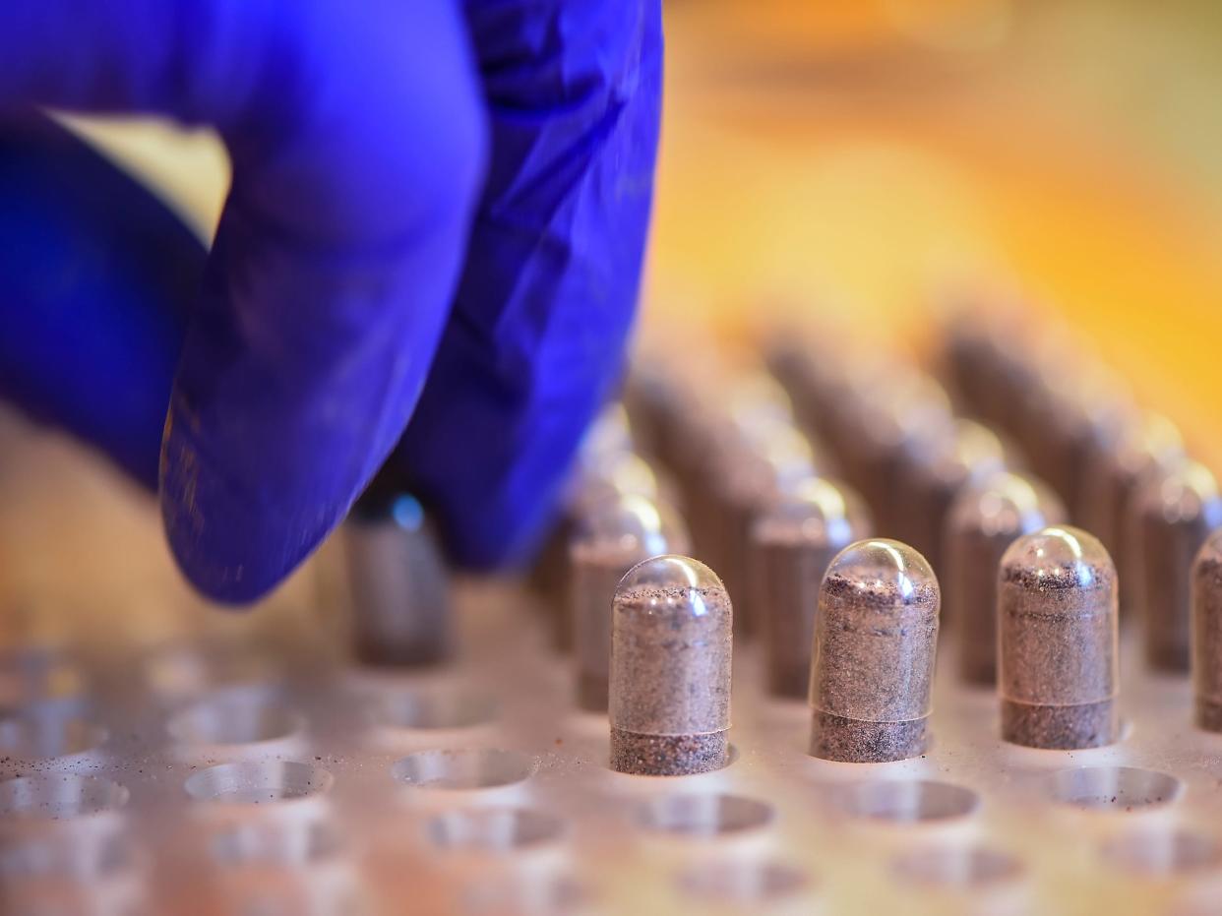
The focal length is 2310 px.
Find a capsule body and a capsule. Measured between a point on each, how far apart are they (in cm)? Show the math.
Capsule body: at (798, 573), depth ≈ 16.6 cm
Capsule: at (604, 573), depth ≈ 16.4 cm
Difference across the image ≈ 1.4 cm
Depth difference = 16.6 - 16.4 = 0.2 cm
Distance = sqrt(difference across the image^2 + depth difference^2) = sqrt(1.4^2 + 0.2^2) = 1.4 cm
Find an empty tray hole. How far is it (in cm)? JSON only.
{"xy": [258, 782], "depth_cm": 15.3}
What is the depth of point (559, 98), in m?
0.153
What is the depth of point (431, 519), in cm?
18.7
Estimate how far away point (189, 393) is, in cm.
14.5
